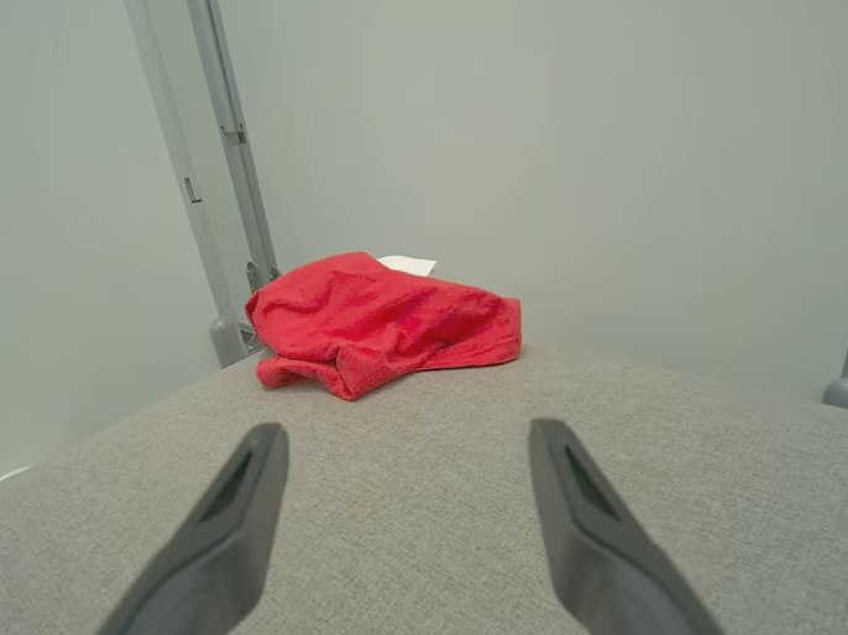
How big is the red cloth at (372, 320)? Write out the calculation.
Physical span: about 17.5 cm
Edges: (270, 346), (487, 292)
Span in pixels = sqrt((487 - 270)^2 + (346 - 292)^2) = 224 px
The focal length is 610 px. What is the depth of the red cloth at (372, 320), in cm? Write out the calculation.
Depth = focal length * physical span / span in pixels = 610 * 17.5 / 224 = 47.7 cm
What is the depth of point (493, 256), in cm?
84.9
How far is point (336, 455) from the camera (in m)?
0.370
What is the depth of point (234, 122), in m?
1.114
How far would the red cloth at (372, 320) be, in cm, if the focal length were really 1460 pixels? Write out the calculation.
Depth = focal length * physical span / span in pixels = 1460 * 17.5 / 224 = 114.1 cm
